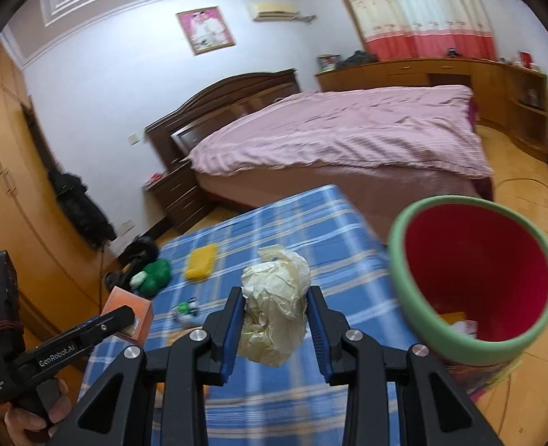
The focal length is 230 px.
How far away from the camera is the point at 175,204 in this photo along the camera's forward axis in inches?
70.39

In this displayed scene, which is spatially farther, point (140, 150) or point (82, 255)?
point (140, 150)

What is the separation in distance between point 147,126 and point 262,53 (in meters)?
1.75

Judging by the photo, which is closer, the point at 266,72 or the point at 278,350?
the point at 278,350

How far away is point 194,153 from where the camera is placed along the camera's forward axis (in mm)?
1827

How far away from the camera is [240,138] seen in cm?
168.0

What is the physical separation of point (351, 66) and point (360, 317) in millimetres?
3325

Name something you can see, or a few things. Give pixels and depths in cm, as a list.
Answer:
- crumpled paper ball (275, 304): 10.6 cm

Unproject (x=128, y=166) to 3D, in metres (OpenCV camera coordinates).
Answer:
(-1.336, -0.540, 1.742)

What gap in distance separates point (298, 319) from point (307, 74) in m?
3.60

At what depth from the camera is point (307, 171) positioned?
0.90 m

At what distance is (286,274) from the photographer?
0.386ft

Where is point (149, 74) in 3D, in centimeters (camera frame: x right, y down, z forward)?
(-121.2, -147.5, 161.8)

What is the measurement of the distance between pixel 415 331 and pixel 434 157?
56.5 cm

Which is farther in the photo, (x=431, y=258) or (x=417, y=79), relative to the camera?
(x=417, y=79)

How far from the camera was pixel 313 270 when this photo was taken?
0.30 meters

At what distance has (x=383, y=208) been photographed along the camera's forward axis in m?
0.71

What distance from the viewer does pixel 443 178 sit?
515 millimetres
